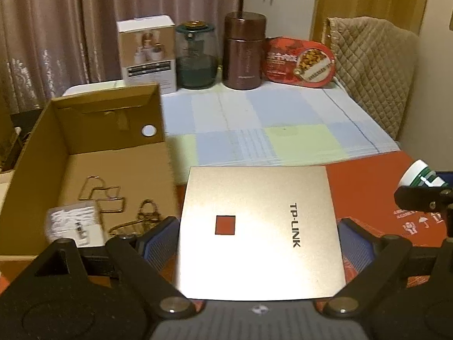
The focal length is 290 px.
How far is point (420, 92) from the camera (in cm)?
103.5
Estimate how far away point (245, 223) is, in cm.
14.9
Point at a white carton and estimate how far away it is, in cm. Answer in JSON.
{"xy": [148, 53], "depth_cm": 61.6}
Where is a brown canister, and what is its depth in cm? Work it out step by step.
Pixel: (244, 51)
Edges: (222, 49), (264, 52)
Size in pixels = sqrt((264 - 222)^2 + (52 - 49)^2) = 42 px
Actual size ≈ 10.9 cm
Depth = focal length * actual size / size in pixels = 290 * 10.9 / 42 = 75.3 cm
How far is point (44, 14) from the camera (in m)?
1.105
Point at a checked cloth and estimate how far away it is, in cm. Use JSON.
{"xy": [267, 122], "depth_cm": 63.9}
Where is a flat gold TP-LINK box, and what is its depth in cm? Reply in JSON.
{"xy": [257, 227], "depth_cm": 14.7}
